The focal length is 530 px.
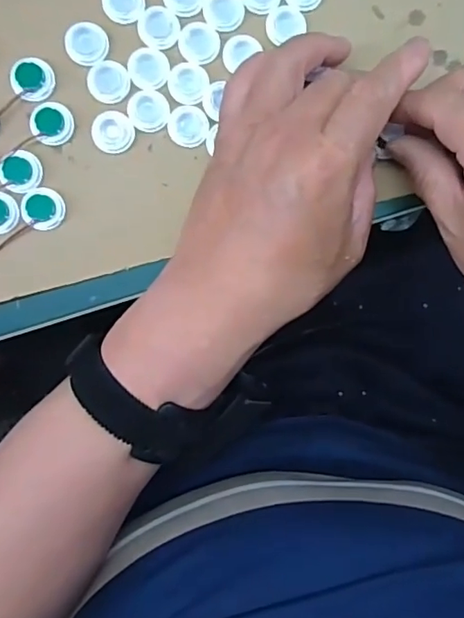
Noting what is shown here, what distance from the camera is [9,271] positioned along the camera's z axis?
0.309 metres

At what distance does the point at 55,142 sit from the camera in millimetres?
300

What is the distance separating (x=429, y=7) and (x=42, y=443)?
32.3 cm

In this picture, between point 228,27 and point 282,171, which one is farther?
point 228,27

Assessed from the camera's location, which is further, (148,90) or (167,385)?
(148,90)

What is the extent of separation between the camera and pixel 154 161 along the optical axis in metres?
0.306

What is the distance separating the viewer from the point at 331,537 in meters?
0.301

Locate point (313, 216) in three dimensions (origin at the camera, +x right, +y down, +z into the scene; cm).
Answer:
(3.9, -4.4, 24.4)

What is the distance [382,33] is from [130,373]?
9.40 inches

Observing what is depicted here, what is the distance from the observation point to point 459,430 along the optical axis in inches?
16.22

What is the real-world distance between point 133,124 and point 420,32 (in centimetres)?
17.7

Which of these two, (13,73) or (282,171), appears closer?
(282,171)

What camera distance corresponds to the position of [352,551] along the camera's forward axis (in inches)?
11.64

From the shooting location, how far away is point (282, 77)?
0.257m

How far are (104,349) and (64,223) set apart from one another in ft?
0.259

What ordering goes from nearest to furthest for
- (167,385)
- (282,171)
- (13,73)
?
(282,171), (167,385), (13,73)

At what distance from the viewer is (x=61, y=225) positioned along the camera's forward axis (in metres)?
0.307

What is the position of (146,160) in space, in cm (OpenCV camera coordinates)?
(-4.8, -8.6, 30.6)

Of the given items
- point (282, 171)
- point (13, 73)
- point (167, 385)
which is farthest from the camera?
point (13, 73)

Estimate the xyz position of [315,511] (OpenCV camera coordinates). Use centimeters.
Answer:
(5.0, 11.6, 31.2)

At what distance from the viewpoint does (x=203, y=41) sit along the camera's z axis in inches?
11.68

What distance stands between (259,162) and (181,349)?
9.8 centimetres

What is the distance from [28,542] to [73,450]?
0.160 ft
